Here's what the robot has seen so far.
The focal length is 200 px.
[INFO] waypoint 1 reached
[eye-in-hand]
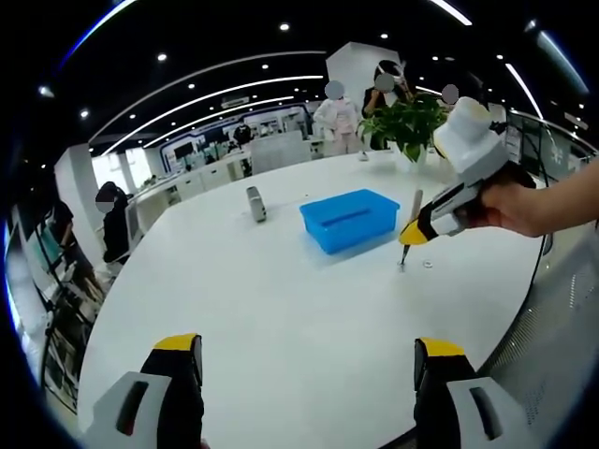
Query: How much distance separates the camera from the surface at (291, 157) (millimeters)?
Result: 1588
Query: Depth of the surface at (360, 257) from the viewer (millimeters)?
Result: 320
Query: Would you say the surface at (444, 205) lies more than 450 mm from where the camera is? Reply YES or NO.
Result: NO
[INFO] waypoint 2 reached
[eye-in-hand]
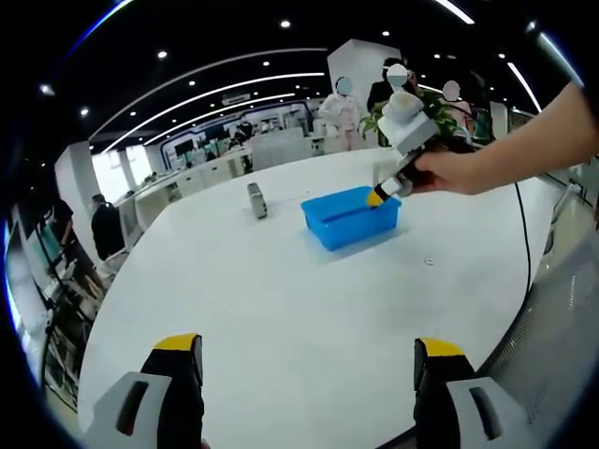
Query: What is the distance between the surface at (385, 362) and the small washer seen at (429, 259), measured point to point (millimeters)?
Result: 186
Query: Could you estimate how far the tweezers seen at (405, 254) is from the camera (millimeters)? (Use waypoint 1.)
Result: 272
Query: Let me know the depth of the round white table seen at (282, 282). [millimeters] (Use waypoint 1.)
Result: 303
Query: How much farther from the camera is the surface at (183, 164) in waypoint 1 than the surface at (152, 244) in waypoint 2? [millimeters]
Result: 3698
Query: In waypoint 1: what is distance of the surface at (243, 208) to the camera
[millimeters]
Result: 612
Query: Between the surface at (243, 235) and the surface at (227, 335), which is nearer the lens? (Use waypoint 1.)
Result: surface at (227, 335)
